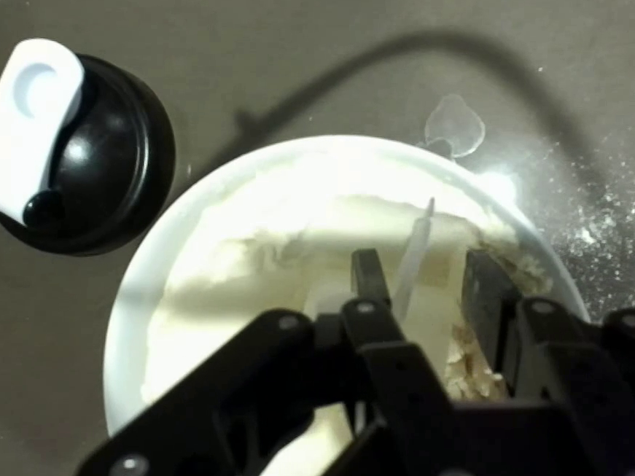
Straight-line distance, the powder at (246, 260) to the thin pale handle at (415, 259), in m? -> 0.060 meters.
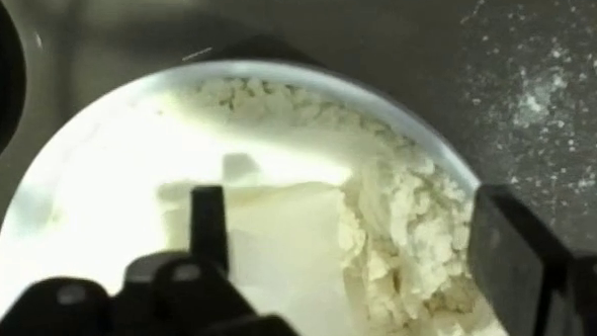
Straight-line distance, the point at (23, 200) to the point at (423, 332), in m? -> 0.126 meters.
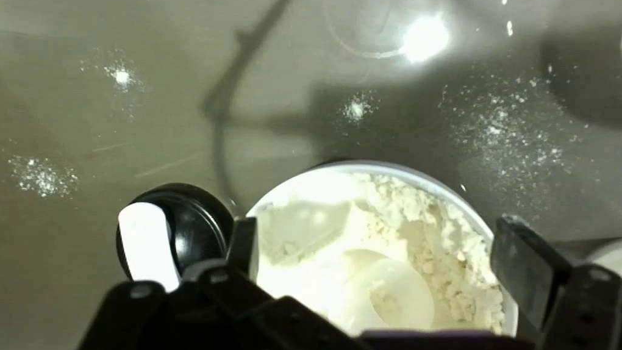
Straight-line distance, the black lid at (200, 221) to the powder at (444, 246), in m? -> 0.164 meters.
